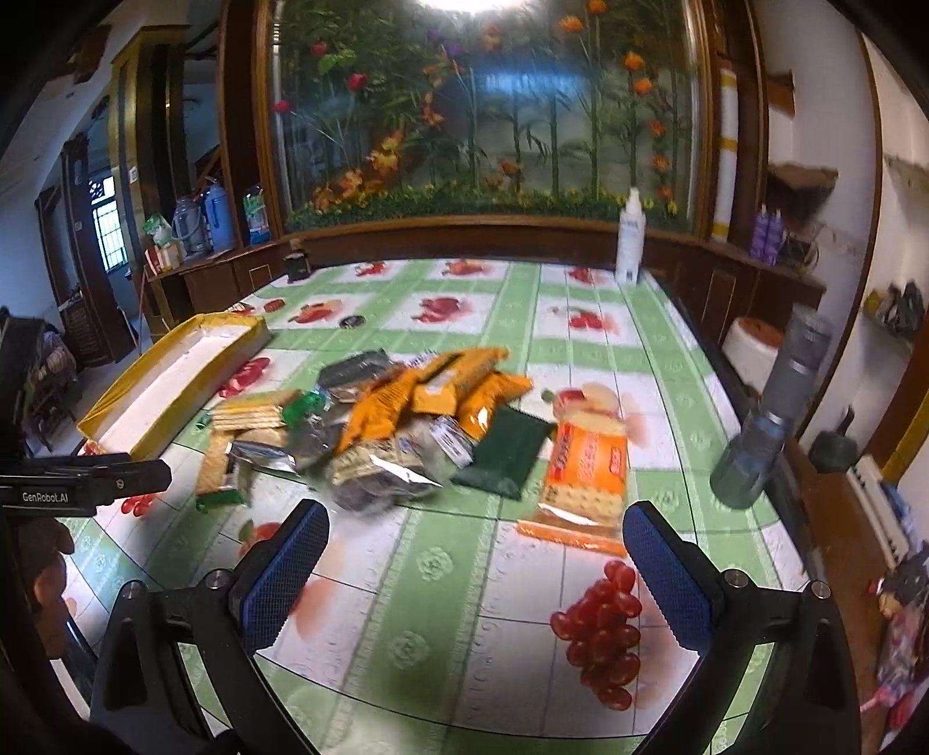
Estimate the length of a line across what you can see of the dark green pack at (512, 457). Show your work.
Actual size ≈ 4.7 cm
Endpoints: (479, 441), (534, 468)
Size in pixels = √((534 − 479)² + (468 − 441)²) = 61 px
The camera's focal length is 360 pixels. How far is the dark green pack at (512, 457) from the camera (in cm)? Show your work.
Depth = focal length × actual size ÷ size in pixels = 360 × 4.7 ÷ 61 = 27.7 cm
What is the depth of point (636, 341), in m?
0.410
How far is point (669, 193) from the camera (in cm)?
105.2
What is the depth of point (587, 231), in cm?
115.1
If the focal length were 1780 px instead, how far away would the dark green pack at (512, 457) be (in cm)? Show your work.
Depth = focal length × actual size ÷ size in pixels = 1780 × 4.7 ÷ 61 = 137.1 cm
